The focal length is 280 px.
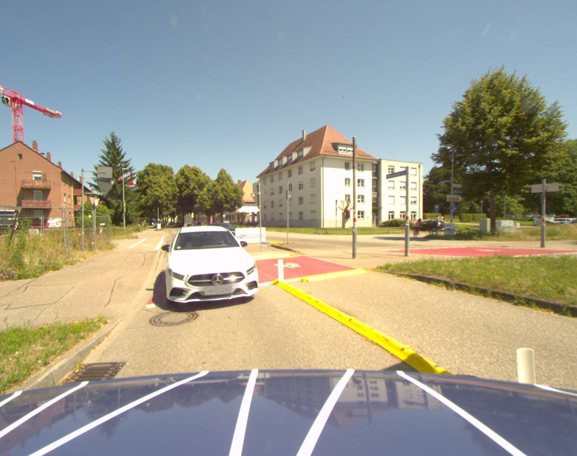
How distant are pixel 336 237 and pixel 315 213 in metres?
21.4

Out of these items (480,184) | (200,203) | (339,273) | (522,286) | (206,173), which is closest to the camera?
(522,286)

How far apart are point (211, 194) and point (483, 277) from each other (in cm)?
5563

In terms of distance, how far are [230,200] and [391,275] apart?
43.9 metres

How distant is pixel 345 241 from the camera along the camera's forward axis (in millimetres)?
22611

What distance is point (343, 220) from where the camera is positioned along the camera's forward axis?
1885 inches

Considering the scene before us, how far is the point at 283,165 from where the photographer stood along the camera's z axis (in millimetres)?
56540

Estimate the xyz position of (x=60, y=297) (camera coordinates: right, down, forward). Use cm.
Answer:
(-518, 158, 583)

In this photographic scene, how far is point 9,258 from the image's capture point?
21.3 ft

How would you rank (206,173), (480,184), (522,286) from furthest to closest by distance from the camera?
(206,173), (480,184), (522,286)

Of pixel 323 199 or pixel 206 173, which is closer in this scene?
pixel 323 199

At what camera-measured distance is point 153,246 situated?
62.4 ft

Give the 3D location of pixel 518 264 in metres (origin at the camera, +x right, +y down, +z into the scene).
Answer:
(7.24, 1.16, 10.02)

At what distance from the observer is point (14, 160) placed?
3459 centimetres

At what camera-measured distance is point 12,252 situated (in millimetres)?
6543

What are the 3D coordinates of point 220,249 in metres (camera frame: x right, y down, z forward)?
(-1.74, 0.55, 6.93)

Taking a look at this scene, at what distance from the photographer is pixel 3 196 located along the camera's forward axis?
34053 mm

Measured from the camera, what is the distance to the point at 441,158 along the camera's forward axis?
2346cm

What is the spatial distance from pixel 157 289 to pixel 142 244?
16626 millimetres

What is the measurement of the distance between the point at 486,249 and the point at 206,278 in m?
16.5

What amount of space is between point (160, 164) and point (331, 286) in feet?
262

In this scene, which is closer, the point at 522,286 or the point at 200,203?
the point at 522,286

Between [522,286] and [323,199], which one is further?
[323,199]
